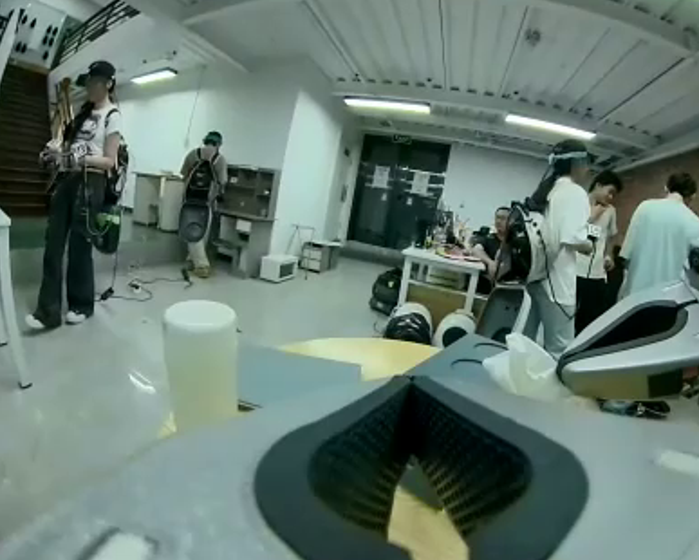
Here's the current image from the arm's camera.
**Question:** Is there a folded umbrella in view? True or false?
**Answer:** false

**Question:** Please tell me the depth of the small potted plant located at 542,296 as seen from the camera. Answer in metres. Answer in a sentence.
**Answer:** The camera can't see the small potted plant from here.

